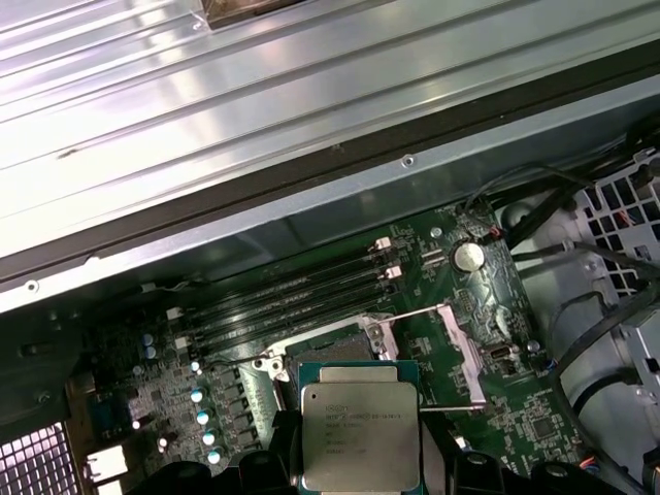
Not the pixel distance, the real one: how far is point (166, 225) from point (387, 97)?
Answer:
236 millimeters
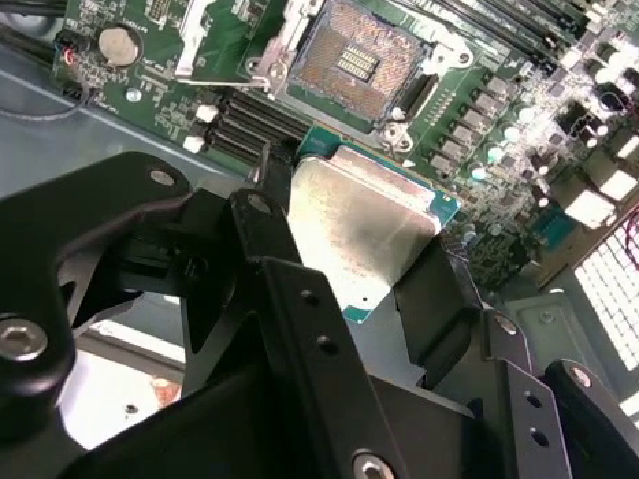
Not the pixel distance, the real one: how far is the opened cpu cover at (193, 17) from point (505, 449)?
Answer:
200 millimeters
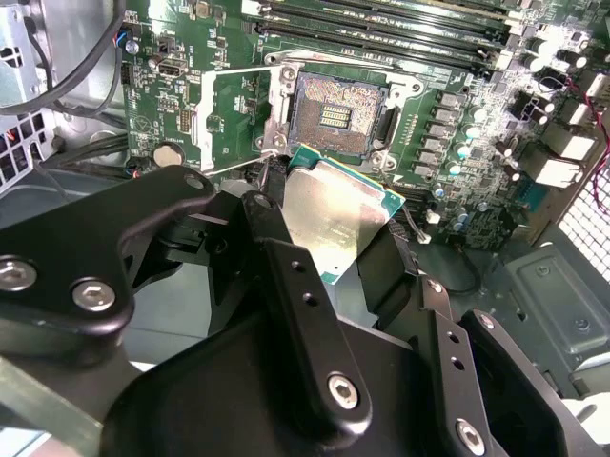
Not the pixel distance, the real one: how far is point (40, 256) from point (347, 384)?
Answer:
59 millimeters
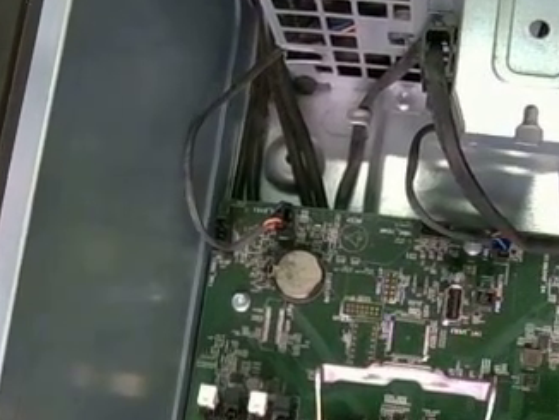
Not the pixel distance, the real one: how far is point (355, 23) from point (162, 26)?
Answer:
76 millimeters
